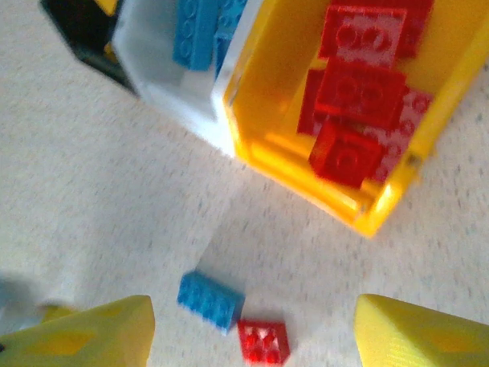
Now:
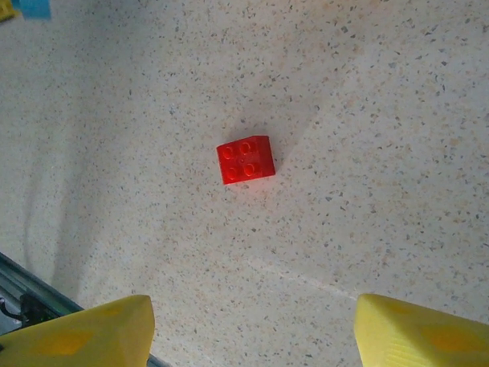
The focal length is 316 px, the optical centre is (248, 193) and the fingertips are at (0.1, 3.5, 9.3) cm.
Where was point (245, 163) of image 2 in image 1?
[266, 352]
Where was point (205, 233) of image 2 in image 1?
out of view
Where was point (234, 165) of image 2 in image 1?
[255, 350]
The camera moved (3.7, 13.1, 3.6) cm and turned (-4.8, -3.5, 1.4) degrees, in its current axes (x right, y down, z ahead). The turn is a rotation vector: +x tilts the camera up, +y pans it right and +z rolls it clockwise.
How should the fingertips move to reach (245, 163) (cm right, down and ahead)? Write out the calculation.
In image 1: (266, 352)
Lens distortion: small
Without the rotation = (266, 352) rotated by (4.8, 3.5, -1.4) degrees = (288, 320)
Parallax in y = 320 - 163 = 157 px
Pixels from centre = 320 - 193 = 127 px
Depth = (focal length * move down - pixels from centre * move ahead) / parallax = (316 * 13.1 - 127 * 3.6) / 157 = (4139.6 - 457.2) / 157 = 3682.4 / 157 = 23.5 cm
Right of the camera = (x - centre x) * depth / focal length = (245 - 248) * 23.5 / 316 = -0.2 cm
Down from the camera = (y - centre y) * depth / focal length = (163 - 193) * 23.5 / 316 = -2.2 cm
From the fingertips = (right, down, depth) - fingertips = (-0.2, -2.2, 23.5) - (0.1, 3.5, 9.3) = (-0.3, -5.7, 14.2) cm
Is that point where the fingertips would close? no
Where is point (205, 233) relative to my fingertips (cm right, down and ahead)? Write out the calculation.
In image 1: out of view, so can't triangulate
Estimated depth: about 29.6 cm
Right of the camera = (x - centre x) * depth / focal length = (205 - 248) * 29.6 / 316 = -4.0 cm
Down from the camera = (y - centre y) * depth / focal length = (233 - 193) * 29.6 / 316 = 3.7 cm
From the fingertips = (right, down, depth) - fingertips = (-4.0, 3.7, 29.6) - (0.1, 3.5, 9.3) = (-4.1, 0.2, 20.3) cm
Is that point where the fingertips would close? no
